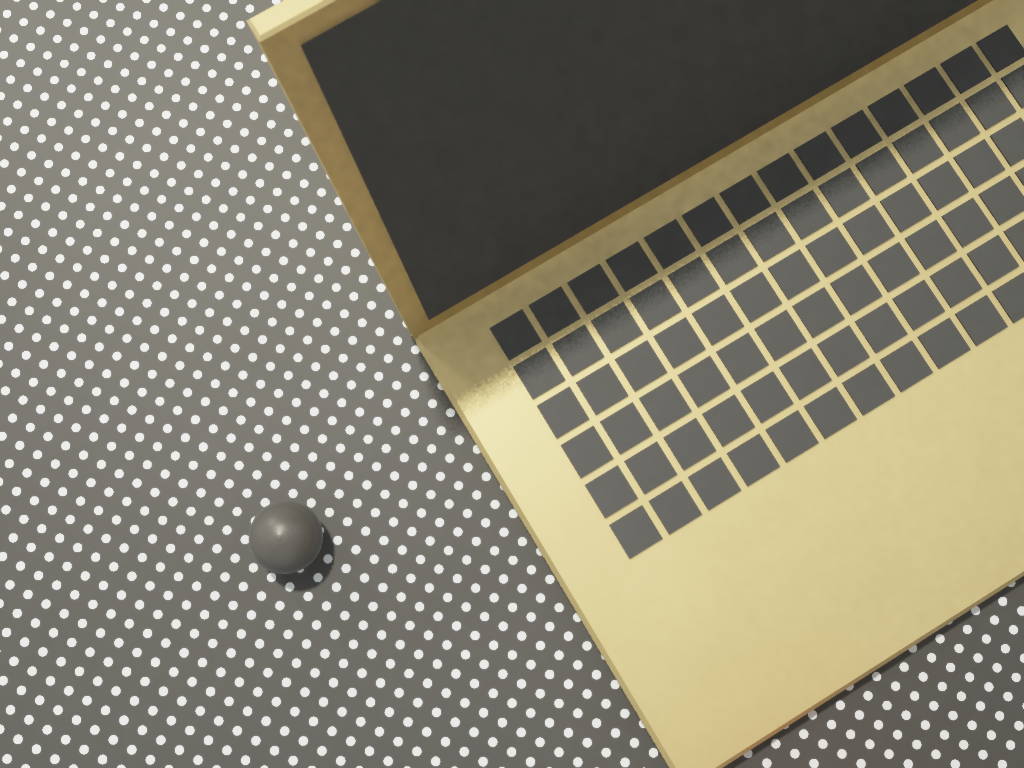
What is the distance between the camera and the ball located at column 285, row 537? Round it. Answer: 43 centimeters
What depth does the camera see the laptop located at column 707, row 310 at? Round it. Answer: 46 centimeters
Report the point-to-point distance between the ball located at column 285, row 537 and the laptop located at column 707, row 310. Round it. Answer: 20 centimeters
Depth to the point at column 736, row 578, please. Round it. Answer: 44 centimeters
